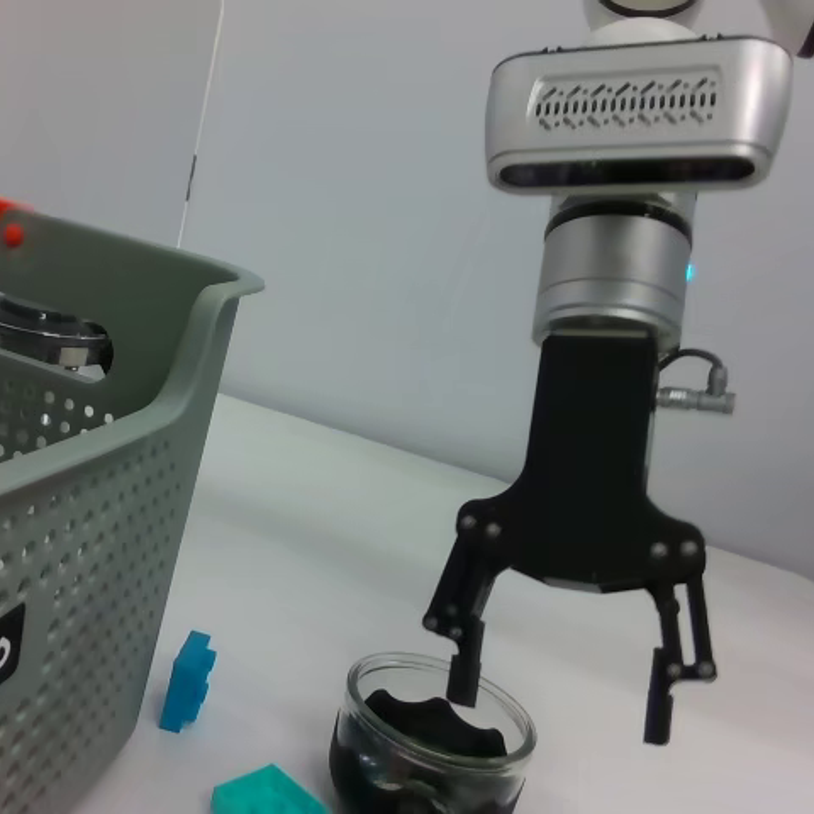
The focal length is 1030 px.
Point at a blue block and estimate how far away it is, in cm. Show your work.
Position in the image: (185, 696)
Endpoints: (177, 731), (202, 632)
Apparent span = sqrt((202 - 177)^2 + (731 - 632)^2) = 102 px
Actual span: about 4.2 cm
Distance from the camera = focal length * actual span / apparent span = 1030 * 4.2 / 102 = 42.4 cm
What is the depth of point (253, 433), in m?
0.883
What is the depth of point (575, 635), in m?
0.622
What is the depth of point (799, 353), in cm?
80.5
